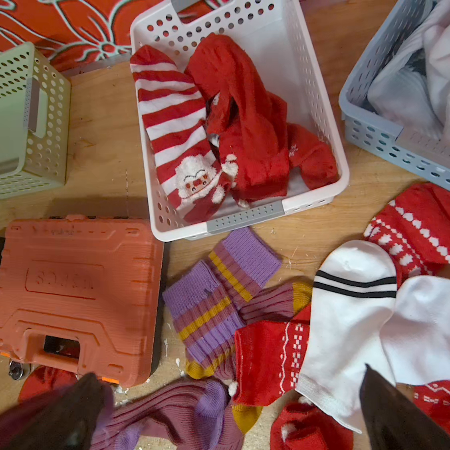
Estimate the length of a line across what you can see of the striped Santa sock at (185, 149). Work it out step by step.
True size ~ 21.8 cm
Edges: (137, 50), (216, 211)
Size in the image = sqrt((216 - 137)**2 + (211 - 50)**2) = 179 px
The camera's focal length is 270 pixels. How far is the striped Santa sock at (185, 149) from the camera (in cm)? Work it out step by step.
Distance from the camera = focal length * true size / size in the image = 270 * 21.8 / 179 = 32.9 cm
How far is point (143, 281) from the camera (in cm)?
32.8
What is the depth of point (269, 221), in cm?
34.8
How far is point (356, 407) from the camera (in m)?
0.252
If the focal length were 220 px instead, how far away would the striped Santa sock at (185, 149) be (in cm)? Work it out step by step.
Distance from the camera = focal length * true size / size in the image = 220 * 21.8 / 179 = 26.8 cm
